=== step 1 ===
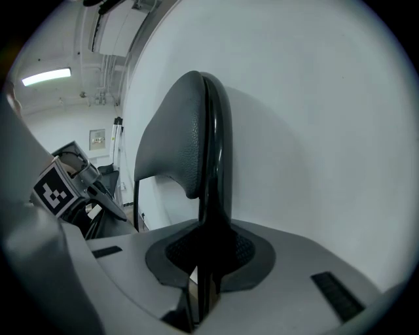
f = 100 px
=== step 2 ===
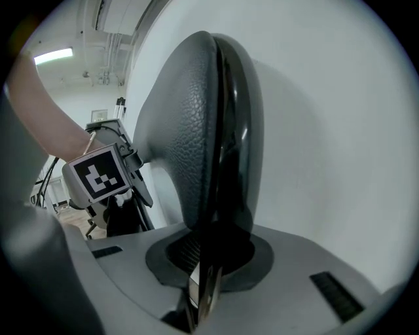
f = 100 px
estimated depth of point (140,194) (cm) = 18
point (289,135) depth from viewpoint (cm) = 6
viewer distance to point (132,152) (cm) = 16
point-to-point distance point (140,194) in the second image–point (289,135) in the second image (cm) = 25
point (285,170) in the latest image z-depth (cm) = 7
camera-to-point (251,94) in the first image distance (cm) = 11
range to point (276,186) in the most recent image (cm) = 8
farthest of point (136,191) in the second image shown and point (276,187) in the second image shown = point (136,191) in the second image shown
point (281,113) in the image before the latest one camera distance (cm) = 9
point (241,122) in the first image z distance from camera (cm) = 13
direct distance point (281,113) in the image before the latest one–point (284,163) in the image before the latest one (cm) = 6
